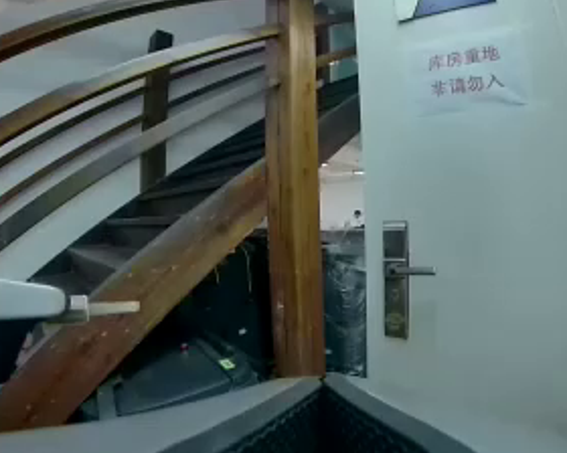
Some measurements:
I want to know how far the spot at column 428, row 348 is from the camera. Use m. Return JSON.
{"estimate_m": 0.732}
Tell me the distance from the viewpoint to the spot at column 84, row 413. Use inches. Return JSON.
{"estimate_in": 26.9}
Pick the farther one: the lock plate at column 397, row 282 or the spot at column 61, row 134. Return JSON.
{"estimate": "spot at column 61, row 134"}
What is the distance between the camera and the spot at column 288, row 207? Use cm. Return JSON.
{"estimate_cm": 109.6}
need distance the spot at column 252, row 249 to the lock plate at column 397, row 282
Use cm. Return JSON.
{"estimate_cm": 90.8}
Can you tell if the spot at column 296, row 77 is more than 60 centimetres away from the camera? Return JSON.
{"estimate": true}
